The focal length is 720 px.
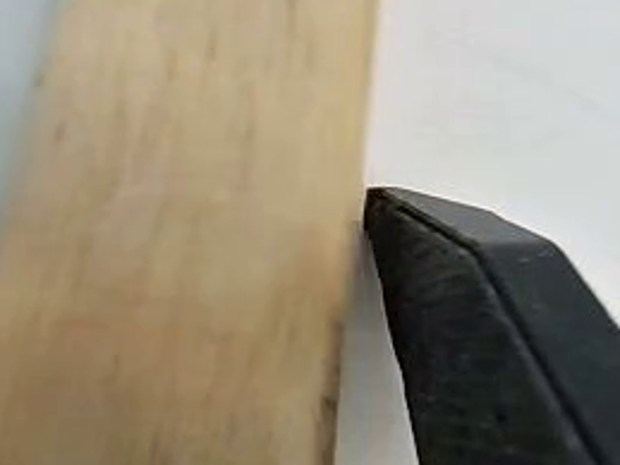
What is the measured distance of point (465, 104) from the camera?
115 mm

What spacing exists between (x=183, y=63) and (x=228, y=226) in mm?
21

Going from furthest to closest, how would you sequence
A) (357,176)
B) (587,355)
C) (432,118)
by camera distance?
1. (432,118)
2. (357,176)
3. (587,355)

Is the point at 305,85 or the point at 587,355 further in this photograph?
the point at 305,85

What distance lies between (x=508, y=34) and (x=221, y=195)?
59 mm

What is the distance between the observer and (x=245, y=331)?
3.17 inches

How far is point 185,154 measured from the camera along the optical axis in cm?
8.4

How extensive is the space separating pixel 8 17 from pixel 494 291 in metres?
0.08

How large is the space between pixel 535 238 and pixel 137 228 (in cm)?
4.2

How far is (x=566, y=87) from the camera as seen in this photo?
0.12 m

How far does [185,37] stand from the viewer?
8.8 cm

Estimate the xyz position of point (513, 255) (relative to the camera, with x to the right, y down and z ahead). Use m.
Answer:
(0.019, 0.002, 0.077)

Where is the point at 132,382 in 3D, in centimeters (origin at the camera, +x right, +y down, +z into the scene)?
(-1.9, 1.6, 7.7)

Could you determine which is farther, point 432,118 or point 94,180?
point 432,118

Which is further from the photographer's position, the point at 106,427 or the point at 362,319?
the point at 362,319

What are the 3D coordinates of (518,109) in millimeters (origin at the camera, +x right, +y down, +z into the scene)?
(30, -19, 116)

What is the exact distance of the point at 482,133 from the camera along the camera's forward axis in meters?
0.11

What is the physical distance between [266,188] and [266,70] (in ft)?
0.05

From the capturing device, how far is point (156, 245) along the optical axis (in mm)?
81

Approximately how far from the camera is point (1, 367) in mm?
74

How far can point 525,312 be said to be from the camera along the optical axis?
2.75 inches

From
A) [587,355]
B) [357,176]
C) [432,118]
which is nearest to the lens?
[587,355]

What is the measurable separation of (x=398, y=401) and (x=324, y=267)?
0.093ft
